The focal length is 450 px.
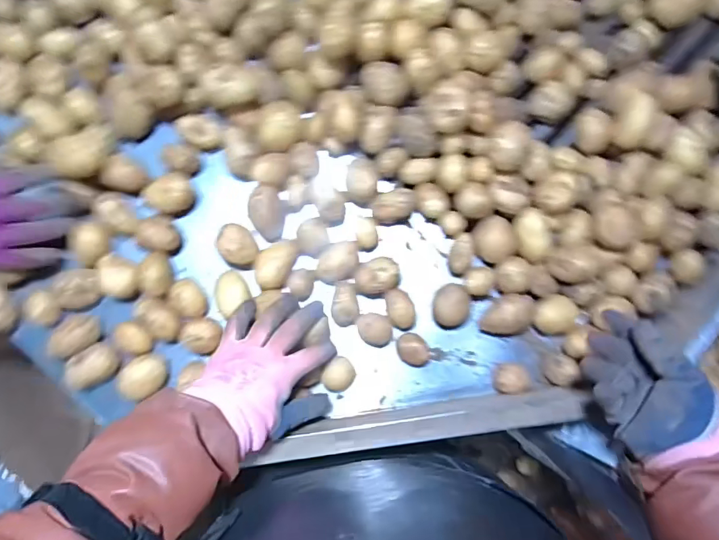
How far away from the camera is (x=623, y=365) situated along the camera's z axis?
16.80 inches

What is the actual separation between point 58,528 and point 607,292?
0.549 m

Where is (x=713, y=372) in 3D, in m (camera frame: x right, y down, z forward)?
(0.569, 0.165, 0.720)

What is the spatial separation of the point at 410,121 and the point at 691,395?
0.366 meters

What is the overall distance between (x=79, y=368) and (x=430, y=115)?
47.0 centimetres

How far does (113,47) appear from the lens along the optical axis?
51.8 centimetres

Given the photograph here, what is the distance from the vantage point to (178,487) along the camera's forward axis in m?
0.325

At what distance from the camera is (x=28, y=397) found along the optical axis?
0.758 m

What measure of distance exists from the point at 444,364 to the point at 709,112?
43.7 cm

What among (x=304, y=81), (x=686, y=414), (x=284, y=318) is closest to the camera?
(x=686, y=414)

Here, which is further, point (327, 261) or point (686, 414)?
point (327, 261)

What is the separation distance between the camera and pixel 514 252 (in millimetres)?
514

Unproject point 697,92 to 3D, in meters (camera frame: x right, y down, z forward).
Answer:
(0.403, -0.212, 0.536)

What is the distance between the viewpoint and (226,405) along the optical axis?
1.299 ft

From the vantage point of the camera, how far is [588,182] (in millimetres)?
518

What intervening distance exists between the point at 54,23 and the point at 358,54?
14.48 inches

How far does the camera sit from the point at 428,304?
1.744 ft

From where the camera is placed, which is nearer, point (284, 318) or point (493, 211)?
point (284, 318)

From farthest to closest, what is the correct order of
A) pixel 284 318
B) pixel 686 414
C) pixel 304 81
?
pixel 304 81 → pixel 284 318 → pixel 686 414

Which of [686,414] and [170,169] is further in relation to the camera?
[170,169]

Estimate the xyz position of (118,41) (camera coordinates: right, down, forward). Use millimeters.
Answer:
(-278, -264, 518)

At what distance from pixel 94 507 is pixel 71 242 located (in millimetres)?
317

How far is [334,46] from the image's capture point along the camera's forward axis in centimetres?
49.6
